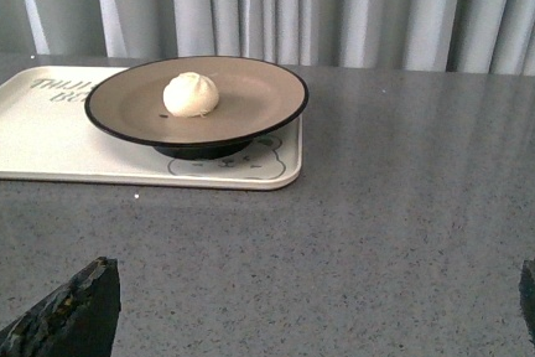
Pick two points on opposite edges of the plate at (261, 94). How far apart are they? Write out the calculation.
True span ≈ 21.2 cm
Edges: (86, 107), (304, 107)
Span in pixels = 304 - 86 = 218 px
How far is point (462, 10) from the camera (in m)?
0.681
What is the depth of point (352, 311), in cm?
32.0
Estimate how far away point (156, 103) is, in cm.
52.8
